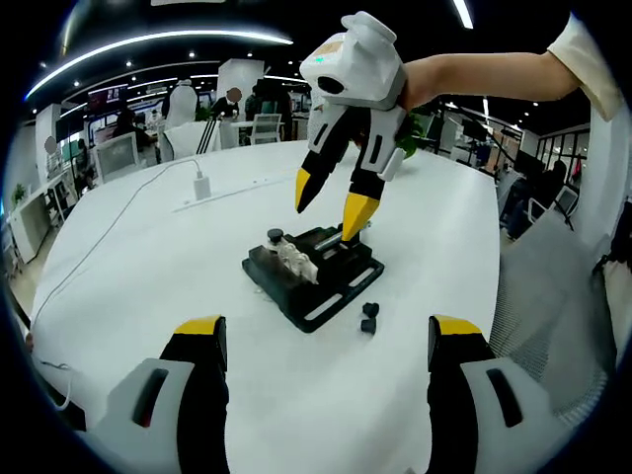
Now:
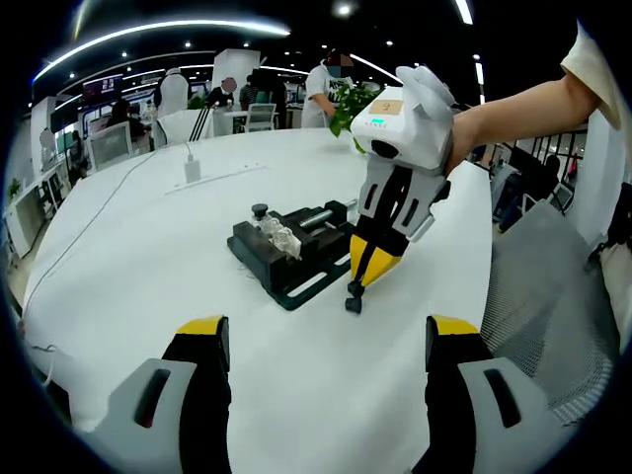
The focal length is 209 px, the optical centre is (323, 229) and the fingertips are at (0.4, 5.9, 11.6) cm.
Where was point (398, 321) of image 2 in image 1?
[409, 338]
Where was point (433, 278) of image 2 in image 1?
[442, 290]
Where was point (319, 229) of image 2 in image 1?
[332, 251]
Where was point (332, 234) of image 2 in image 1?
[346, 256]
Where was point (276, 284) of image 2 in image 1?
[293, 309]
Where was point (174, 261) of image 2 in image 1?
[188, 282]
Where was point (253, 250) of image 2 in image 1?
[270, 275]
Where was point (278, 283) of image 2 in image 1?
[296, 308]
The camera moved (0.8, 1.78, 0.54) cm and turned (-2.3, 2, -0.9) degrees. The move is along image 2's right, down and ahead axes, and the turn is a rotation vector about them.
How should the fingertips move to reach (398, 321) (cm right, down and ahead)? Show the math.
Same point in image 1: (409, 338)
Lens distortion: too large to triangulate
Depth ≈ 19.1 cm
Right of the camera ≈ 7.8 cm
Down from the camera ≈ 9.4 cm
Offset = (right, down, depth) − fingertips = (7.8, 9.4, 19.1) − (0.4, 5.9, 11.6) = (7.4, 3.5, 7.5) cm
Between the fingers? no
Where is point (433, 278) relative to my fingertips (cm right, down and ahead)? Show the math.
Same point in image 1: (442, 290)
Lens distortion: too large to triangulate
Depth ≈ 24.8 cm
Right of the camera ≈ 14.8 cm
Down from the camera ≈ 6.6 cm
Offset = (right, down, depth) − fingertips = (14.8, 6.6, 24.8) − (0.4, 5.9, 11.6) = (14.4, 0.7, 13.2) cm
Between the fingers? no
